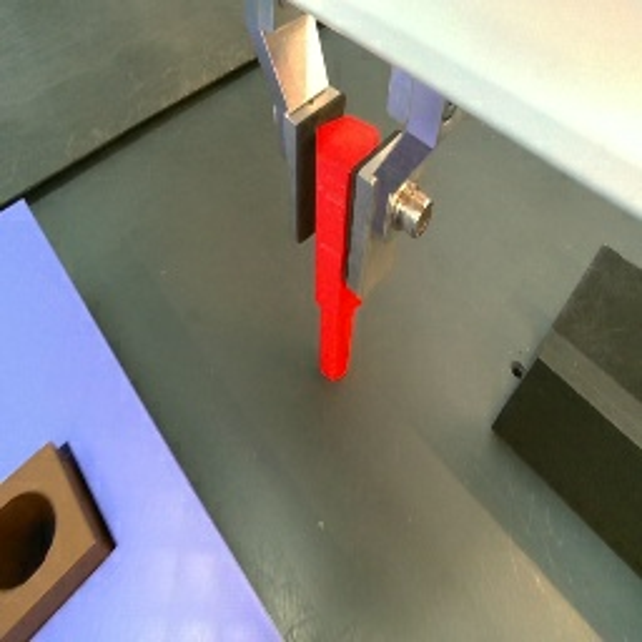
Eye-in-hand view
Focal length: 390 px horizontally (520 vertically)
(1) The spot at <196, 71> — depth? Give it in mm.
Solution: 300 millimeters.
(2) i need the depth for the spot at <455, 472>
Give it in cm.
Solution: 17.9 centimeters.
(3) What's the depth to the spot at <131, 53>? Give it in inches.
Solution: 10.8 inches.
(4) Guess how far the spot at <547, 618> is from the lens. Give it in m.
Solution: 0.154 meters.
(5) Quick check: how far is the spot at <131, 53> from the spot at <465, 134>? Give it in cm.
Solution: 24.6 centimeters.
